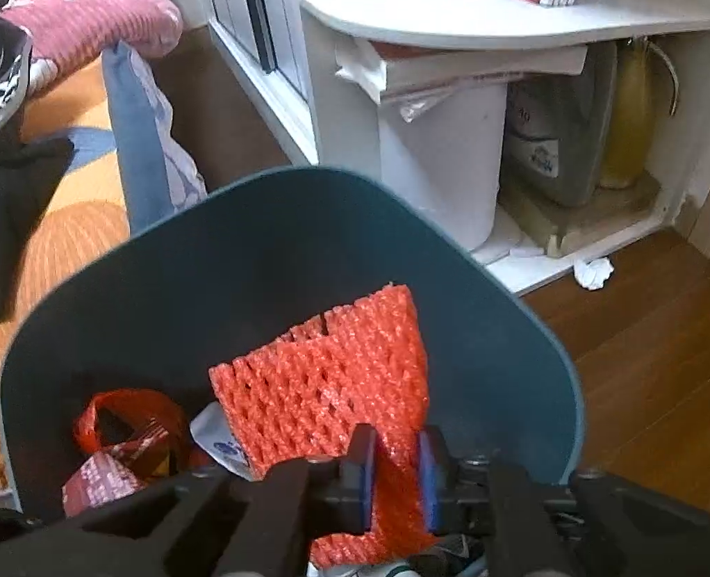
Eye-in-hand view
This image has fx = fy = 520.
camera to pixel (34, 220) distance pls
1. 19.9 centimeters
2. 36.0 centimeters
2
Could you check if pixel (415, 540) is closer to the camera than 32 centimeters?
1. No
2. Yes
2
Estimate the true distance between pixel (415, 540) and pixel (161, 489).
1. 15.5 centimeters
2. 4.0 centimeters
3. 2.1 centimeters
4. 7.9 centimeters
4
